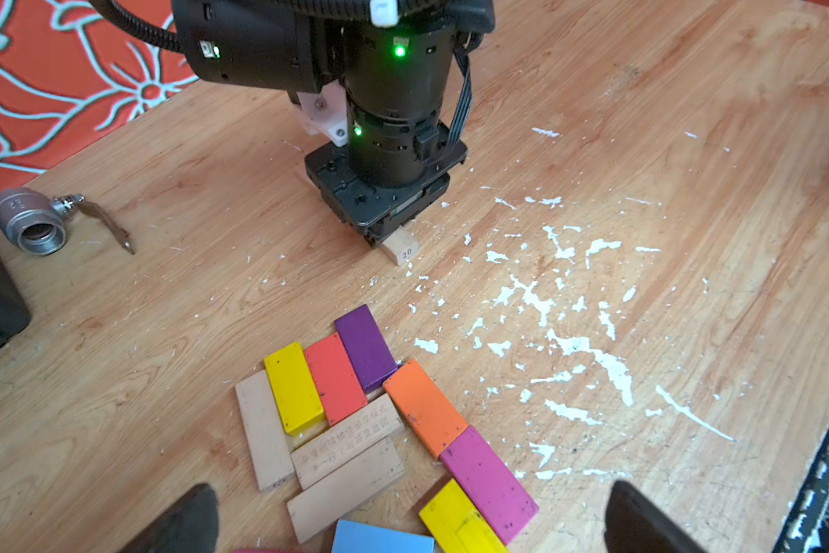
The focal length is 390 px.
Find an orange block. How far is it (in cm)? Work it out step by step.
Location: (436, 421)
Endpoints: (395, 372), (452, 442)
Size in pixels = sqrt((452 - 395)**2 + (442 - 372)**2) = 90 px
True size ~ 5.9 cm
Distance from the camera = focal length * true size / size in pixels = 390 * 5.9 / 90 = 25.6 cm
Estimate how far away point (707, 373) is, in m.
0.276
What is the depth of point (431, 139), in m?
0.234
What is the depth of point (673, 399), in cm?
27.0
